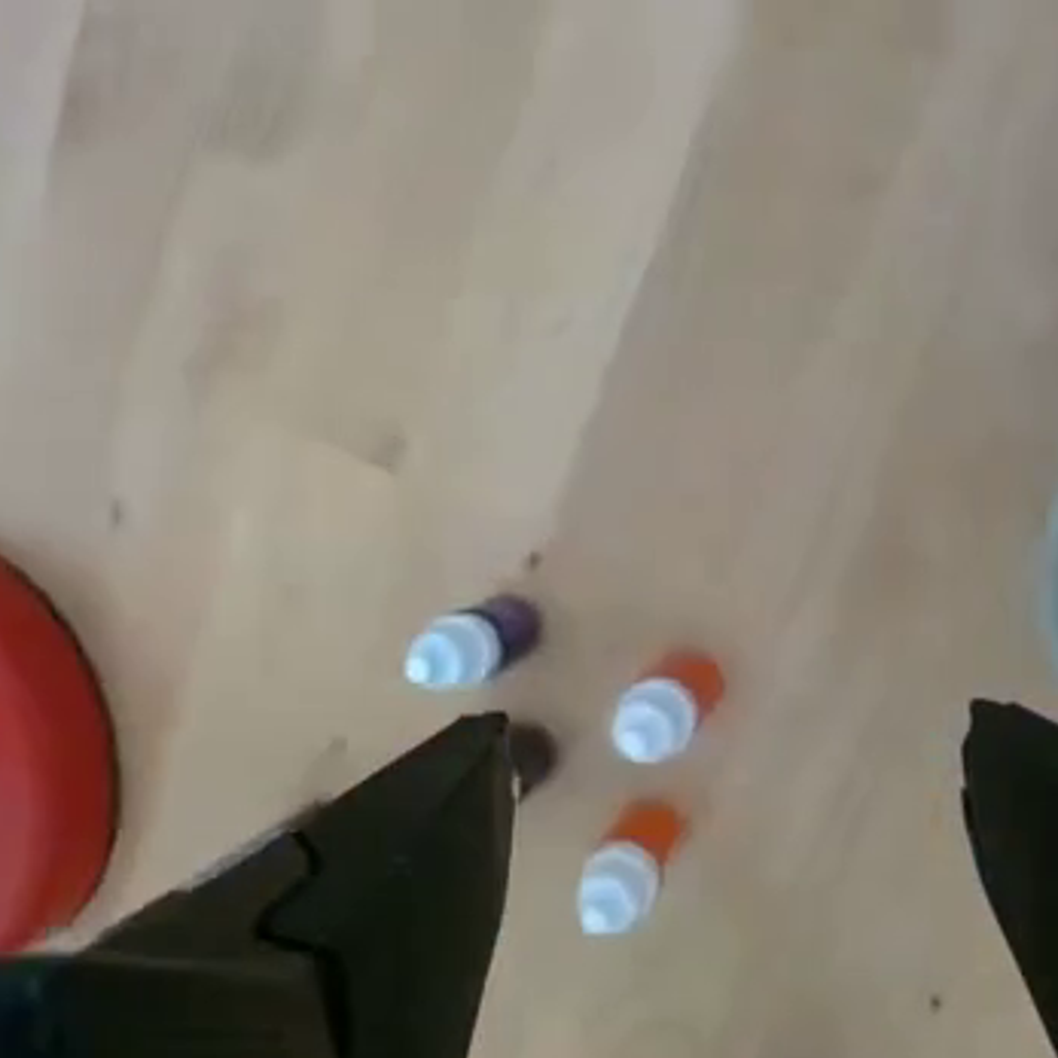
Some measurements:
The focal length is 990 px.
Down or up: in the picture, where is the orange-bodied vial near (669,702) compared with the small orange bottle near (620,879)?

up

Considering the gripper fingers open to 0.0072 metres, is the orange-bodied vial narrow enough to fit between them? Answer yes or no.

no

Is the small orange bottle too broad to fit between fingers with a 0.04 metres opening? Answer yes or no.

no

